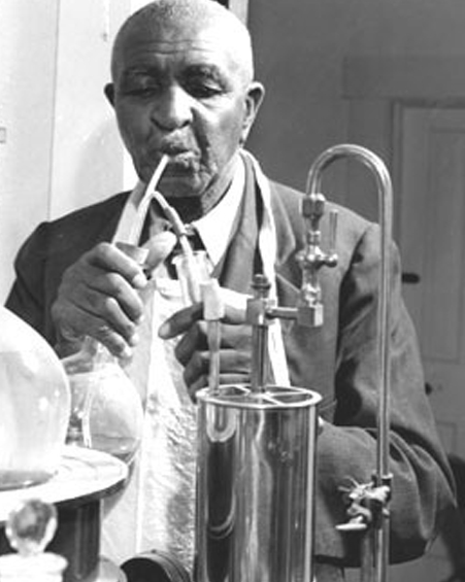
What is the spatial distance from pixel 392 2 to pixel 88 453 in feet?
9.45

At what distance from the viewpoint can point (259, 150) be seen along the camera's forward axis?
3.32 metres

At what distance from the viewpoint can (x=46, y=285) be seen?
5.83 feet

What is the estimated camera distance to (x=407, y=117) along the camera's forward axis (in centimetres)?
383

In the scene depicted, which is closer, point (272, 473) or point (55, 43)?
point (272, 473)

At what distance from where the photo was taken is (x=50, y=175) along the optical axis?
1975mm

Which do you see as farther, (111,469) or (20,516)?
(111,469)

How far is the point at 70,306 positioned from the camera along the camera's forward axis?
1.41 meters

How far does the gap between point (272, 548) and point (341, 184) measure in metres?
2.33

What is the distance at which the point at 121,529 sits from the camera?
1.59 m

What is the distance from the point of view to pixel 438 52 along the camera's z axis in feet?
12.3

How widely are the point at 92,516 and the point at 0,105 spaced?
971mm

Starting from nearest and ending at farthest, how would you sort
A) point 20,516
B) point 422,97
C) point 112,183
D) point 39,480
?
1. point 20,516
2. point 39,480
3. point 112,183
4. point 422,97

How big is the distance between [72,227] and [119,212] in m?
0.08

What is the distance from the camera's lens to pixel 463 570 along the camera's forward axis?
368 centimetres

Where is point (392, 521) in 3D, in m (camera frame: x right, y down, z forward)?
(0.19, 0.27, 1.55)

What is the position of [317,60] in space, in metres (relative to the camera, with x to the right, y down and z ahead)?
(0.25, -0.69, 3.88)

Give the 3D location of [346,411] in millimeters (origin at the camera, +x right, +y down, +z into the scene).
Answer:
(139, 147, 1604)

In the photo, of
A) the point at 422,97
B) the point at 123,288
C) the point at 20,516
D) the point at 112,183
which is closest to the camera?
the point at 20,516

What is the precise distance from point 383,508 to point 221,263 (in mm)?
545

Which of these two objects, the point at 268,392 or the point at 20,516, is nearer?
the point at 20,516

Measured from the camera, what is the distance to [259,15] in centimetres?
384

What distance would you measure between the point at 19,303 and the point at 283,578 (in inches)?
30.4
